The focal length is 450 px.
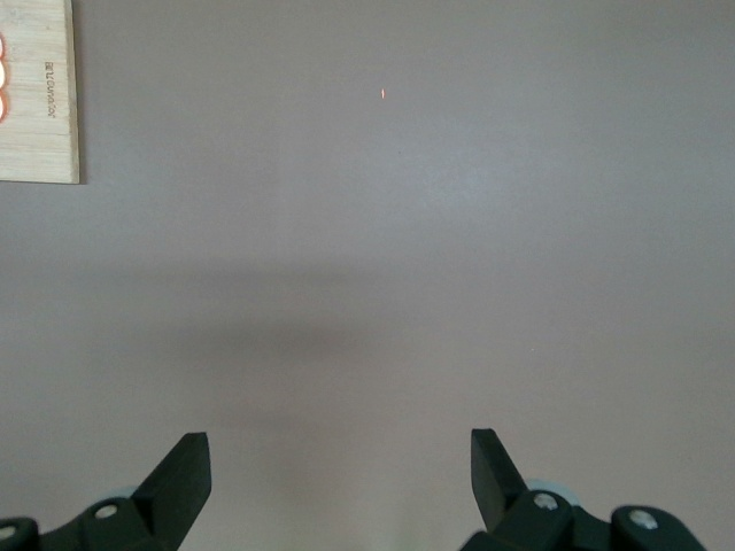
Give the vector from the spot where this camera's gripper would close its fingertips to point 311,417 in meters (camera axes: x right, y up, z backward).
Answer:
(-0.075, -0.145, -0.487)

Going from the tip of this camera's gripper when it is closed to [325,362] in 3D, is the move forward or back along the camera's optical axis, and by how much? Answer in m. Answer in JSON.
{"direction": "forward", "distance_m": 0.476}

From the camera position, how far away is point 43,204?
24.29 inches

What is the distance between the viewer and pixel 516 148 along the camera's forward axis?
23.65 inches

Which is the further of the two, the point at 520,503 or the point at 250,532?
the point at 250,532

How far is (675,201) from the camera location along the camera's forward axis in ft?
1.989

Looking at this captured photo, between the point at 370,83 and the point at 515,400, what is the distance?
489mm

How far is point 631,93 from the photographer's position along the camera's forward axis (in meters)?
0.589

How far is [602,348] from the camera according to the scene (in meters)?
0.633

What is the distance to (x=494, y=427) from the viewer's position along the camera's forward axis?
0.649m

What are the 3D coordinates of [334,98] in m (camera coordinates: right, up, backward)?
(-0.048, 0.241, -0.596)

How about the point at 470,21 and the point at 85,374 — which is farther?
the point at 85,374

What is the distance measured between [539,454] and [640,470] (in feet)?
0.505

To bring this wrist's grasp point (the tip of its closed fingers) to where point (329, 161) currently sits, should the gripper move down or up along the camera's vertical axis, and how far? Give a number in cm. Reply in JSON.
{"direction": "up", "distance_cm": 21.8}

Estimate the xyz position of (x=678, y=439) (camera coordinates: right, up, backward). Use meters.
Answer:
(0.453, -0.238, -0.648)

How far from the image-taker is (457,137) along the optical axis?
1.968 ft

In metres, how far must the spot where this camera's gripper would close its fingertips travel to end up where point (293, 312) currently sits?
0.479

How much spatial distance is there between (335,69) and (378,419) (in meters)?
0.493

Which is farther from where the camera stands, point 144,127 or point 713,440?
point 713,440

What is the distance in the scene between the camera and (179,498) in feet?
0.412

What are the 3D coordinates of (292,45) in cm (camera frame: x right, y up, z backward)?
(-10.4, 30.9, -58.8)

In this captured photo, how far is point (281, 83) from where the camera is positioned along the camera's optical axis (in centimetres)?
59.4

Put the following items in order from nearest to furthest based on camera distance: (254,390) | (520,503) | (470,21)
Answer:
(520,503)
(470,21)
(254,390)

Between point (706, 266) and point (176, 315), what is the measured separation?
753mm

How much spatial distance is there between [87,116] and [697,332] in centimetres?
90.5

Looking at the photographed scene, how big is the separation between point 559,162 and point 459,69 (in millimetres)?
184

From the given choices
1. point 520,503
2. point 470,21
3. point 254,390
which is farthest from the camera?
point 254,390
